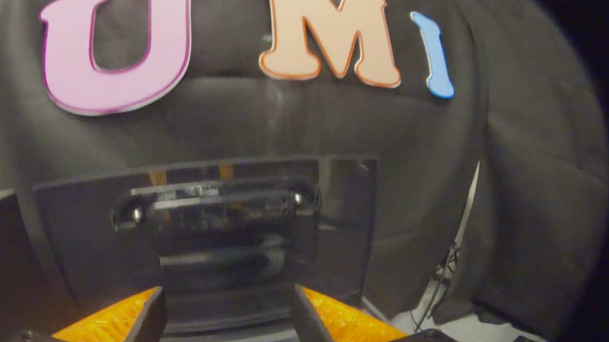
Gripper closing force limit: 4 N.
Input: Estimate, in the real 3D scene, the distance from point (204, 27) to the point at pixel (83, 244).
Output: about 389 millimeters
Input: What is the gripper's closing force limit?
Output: The closing force limit is 4 N.
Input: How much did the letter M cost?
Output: I can't tell the price of the letter M from a photo.
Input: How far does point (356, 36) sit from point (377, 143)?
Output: about 253 millimeters
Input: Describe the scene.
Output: Large colourful letters are fixed to dark fabric above a dark, glossy panel that shows reflections. Two orange and black gripper fingers reach in from the bottom edge, and some cables lie on a light surface at the lower right.
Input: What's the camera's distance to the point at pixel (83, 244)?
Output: about 162 millimeters
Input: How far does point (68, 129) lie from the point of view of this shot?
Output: about 277 millimeters
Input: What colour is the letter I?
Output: The letter I is blue.
